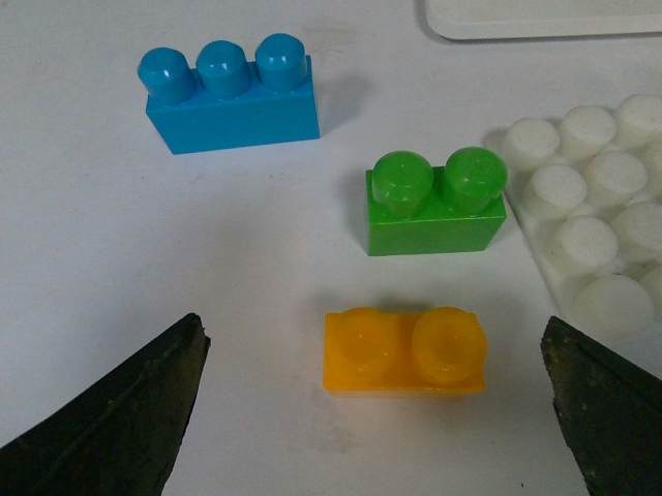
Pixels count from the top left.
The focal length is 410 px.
Does the point at (289, 135) or the yellow block @ (405, 351) sit farther from the camera? Reply in plain English. That's the point at (289, 135).
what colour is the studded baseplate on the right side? white
Is distance camera to the point at (169, 349) smaller than 20 centimeters? yes
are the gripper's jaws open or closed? open
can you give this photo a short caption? toy building blocks near a gripper
